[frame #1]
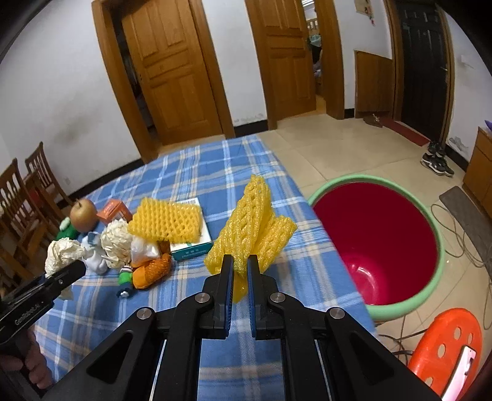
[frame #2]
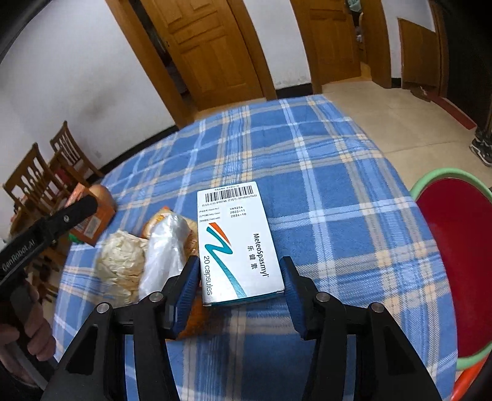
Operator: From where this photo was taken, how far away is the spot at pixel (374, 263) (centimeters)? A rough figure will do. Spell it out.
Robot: Eleven centimetres.
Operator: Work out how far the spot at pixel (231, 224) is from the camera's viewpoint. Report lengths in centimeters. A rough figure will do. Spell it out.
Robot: Thirteen centimetres.
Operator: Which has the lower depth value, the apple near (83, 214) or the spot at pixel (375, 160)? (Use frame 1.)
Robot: The apple near (83, 214).
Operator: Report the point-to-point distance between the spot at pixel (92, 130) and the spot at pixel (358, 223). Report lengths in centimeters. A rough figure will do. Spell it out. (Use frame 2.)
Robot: Two hundred thirty-nine centimetres.
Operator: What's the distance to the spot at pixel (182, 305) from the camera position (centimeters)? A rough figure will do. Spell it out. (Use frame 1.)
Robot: Seven centimetres.
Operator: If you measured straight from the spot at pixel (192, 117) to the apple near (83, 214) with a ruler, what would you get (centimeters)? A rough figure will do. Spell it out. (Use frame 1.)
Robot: One hundred eighty-nine centimetres.
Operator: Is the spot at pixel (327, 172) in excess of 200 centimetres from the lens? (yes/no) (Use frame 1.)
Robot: No.
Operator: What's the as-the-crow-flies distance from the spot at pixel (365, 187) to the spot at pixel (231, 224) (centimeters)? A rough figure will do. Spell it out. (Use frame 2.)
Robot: Thirteen centimetres.
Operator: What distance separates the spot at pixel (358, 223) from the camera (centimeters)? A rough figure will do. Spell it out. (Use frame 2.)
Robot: Fourteen centimetres.
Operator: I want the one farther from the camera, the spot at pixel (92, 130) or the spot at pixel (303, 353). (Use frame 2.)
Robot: The spot at pixel (92, 130).
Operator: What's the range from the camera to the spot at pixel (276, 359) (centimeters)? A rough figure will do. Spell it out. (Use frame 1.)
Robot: Thirteen centimetres.
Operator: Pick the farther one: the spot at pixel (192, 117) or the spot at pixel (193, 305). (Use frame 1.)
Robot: The spot at pixel (192, 117).
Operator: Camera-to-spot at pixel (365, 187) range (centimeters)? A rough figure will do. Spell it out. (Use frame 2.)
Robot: Fifteen centimetres.
